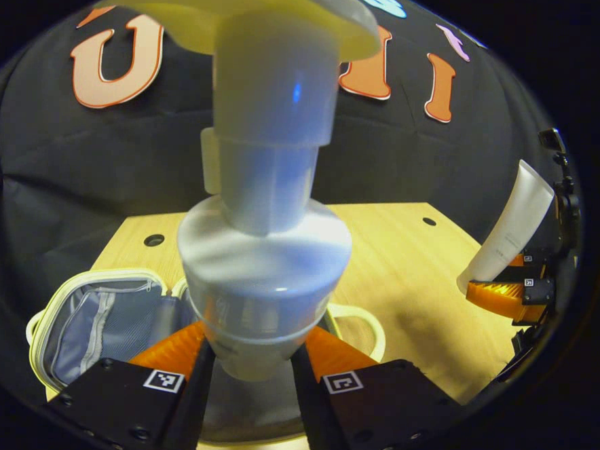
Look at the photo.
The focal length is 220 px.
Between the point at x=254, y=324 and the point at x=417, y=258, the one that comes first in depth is the point at x=254, y=324.
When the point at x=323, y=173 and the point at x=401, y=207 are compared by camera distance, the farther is the point at x=401, y=207.
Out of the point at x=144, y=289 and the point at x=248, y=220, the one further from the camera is the point at x=144, y=289.
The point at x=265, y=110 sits forty-three millimetres from the camera.
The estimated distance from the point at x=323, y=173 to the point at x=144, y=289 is five hundred sixty-three millimetres.
